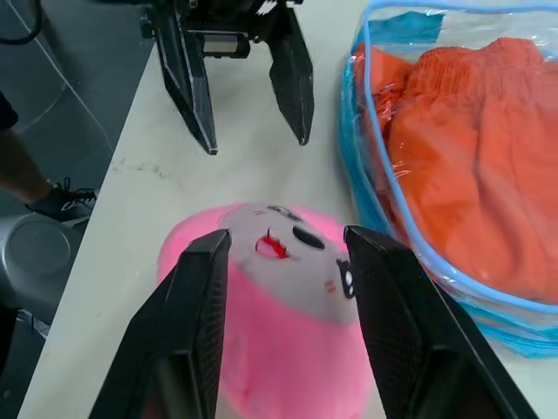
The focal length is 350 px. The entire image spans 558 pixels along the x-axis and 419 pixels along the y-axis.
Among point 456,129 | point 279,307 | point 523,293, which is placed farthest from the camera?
point 456,129

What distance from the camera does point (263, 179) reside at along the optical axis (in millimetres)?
219

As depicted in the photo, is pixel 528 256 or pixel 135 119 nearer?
pixel 528 256

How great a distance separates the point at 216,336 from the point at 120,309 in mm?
115

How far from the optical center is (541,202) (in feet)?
0.570

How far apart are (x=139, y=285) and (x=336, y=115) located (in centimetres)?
17.1

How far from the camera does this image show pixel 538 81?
226 mm

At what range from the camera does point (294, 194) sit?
0.690 feet

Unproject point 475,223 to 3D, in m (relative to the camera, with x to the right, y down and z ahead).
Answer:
(0.098, 0.008, 0.167)

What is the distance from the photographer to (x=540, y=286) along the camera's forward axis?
152 mm

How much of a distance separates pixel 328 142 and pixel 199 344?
0.193 meters

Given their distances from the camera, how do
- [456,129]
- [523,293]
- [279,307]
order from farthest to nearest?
[456,129], [523,293], [279,307]

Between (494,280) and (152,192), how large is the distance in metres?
0.189

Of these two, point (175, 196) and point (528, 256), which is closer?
point (528, 256)

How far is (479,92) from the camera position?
218 millimetres

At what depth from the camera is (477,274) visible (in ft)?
0.501

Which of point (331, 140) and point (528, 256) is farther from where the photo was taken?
point (331, 140)

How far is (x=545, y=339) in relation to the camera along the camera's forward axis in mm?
143

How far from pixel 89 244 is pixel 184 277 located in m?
0.145

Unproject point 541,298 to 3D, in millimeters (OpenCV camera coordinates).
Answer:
(118, 40, 150)

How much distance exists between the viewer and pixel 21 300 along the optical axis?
1.007ft

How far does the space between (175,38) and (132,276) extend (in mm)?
116

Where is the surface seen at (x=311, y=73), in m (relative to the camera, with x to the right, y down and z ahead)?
(0.018, -0.064, 0.165)
